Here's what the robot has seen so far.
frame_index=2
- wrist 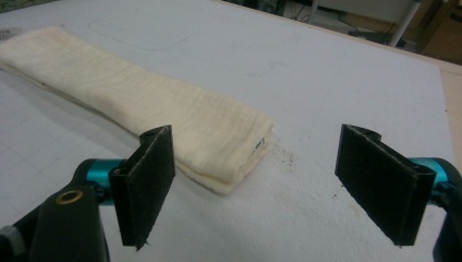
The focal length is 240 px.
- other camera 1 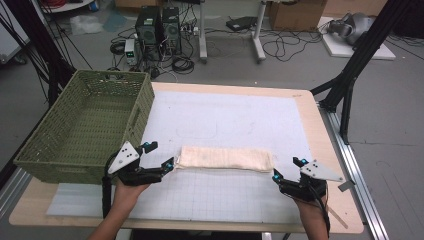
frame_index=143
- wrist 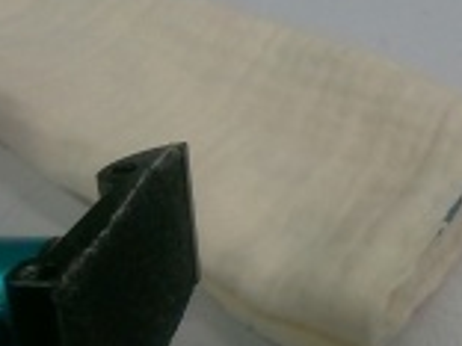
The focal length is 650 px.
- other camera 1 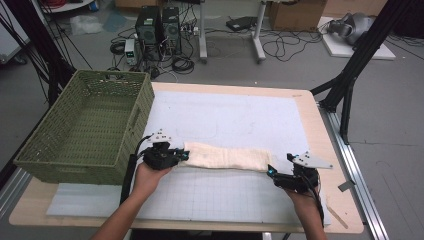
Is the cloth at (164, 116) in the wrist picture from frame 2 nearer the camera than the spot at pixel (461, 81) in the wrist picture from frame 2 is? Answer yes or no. yes
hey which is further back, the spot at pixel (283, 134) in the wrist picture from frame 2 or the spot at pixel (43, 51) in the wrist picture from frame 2 the spot at pixel (43, 51) in the wrist picture from frame 2
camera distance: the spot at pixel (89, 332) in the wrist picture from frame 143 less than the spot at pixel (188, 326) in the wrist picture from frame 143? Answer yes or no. yes
